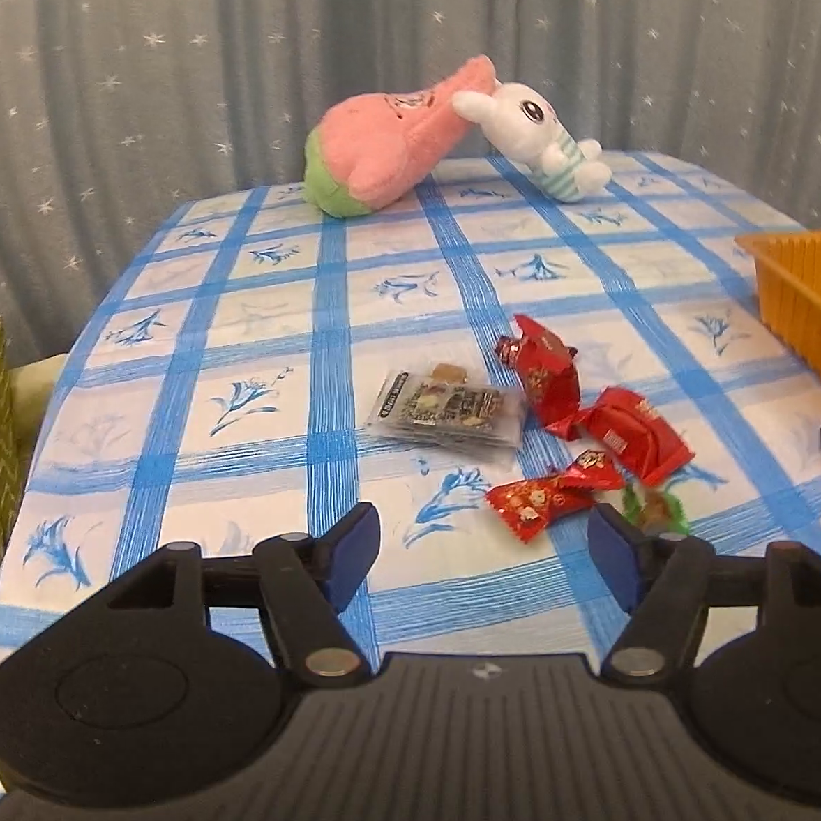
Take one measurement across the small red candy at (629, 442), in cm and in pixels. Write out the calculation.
True size: about 5.7 cm
Opposite edges: (593, 404), (665, 479)
Size in pixels = sqrt((665 - 593)^2 + (479 - 404)^2) = 104 px
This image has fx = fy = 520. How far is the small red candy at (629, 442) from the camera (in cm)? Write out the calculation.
Depth = focal length * true size / size in pixels = 520 * 5.7 / 104 = 28.5 cm
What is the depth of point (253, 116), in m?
0.652
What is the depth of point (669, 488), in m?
0.266
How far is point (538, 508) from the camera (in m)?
0.241
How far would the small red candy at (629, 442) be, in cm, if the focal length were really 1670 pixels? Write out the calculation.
Depth = focal length * true size / size in pixels = 1670 * 5.7 / 104 = 91.5 cm
